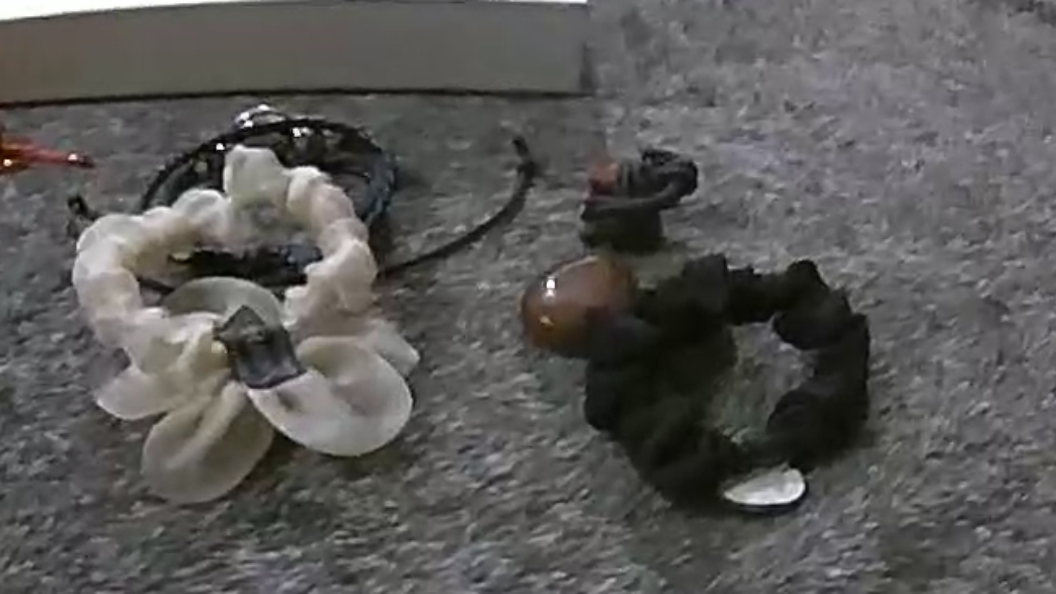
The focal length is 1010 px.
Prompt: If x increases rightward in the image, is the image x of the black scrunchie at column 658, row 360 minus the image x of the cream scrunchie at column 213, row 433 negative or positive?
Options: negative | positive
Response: positive

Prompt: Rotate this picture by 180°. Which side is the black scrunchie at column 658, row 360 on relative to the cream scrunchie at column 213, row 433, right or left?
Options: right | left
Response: left

